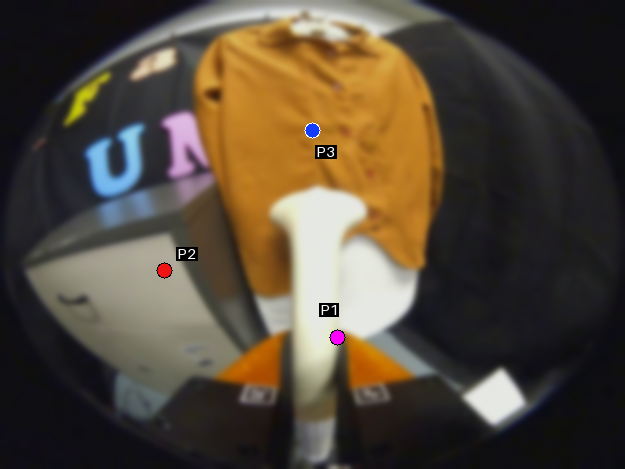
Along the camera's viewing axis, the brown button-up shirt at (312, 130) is 11.4 inches out.
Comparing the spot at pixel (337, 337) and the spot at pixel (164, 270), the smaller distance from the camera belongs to the spot at pixel (337, 337).
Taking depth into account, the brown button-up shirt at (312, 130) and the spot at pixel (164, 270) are 11.6 inches apart.
